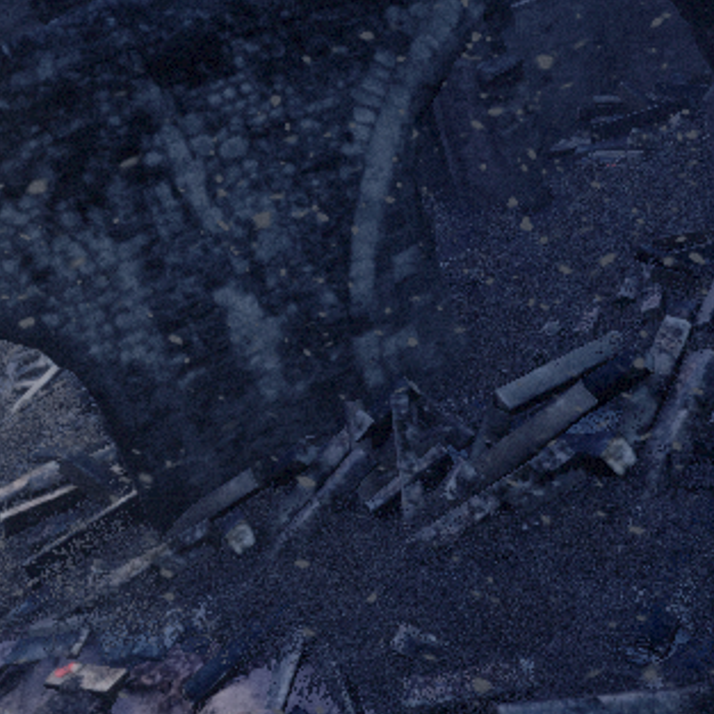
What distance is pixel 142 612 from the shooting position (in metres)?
6.00

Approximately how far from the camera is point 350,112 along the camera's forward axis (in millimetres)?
5949

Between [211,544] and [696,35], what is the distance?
7.54m

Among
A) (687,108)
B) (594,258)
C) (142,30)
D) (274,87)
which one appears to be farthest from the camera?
(687,108)

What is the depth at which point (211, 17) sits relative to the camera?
202 inches

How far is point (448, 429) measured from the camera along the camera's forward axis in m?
6.86

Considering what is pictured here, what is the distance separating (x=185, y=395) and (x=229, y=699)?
7.00 ft

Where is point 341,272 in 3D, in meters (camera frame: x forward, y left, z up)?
(6.43, 0.16, 0.78)

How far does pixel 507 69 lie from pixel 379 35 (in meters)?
4.47

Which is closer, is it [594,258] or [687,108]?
[594,258]

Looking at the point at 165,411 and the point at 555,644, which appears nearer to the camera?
the point at 555,644

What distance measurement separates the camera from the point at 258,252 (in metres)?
5.99

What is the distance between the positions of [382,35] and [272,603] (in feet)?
14.8

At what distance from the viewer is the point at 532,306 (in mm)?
7613

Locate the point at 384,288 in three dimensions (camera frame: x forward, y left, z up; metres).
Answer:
(6.70, -0.23, 0.66)

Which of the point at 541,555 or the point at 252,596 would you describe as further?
the point at 252,596

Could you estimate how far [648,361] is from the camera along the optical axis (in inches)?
235

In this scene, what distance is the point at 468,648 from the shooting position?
187 inches

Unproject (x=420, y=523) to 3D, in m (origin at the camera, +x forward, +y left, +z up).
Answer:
(5.88, -0.44, -1.17)

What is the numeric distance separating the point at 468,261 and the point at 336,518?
433 centimetres

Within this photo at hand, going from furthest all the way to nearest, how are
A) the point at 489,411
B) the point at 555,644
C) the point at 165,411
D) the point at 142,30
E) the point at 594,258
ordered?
the point at 594,258 > the point at 489,411 > the point at 165,411 > the point at 142,30 > the point at 555,644

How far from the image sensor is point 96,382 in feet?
18.7

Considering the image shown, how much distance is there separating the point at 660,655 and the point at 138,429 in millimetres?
3839
